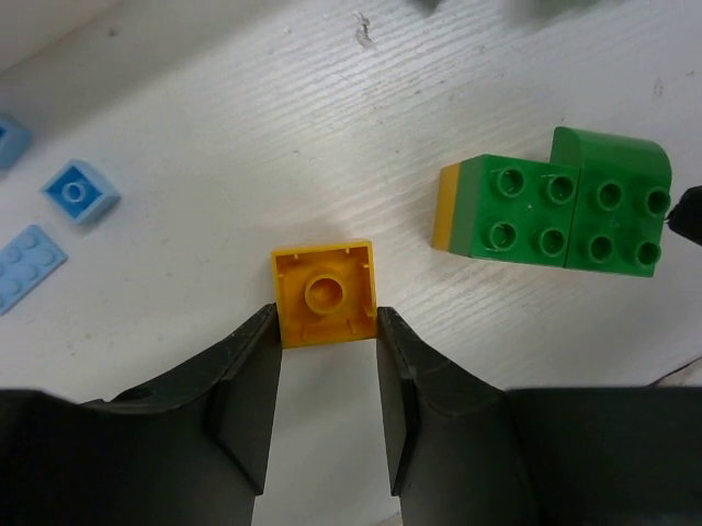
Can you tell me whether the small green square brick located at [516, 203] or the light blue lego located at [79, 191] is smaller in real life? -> the light blue lego
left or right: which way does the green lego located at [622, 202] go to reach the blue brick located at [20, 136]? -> left
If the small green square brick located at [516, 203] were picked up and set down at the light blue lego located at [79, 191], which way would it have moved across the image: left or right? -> left
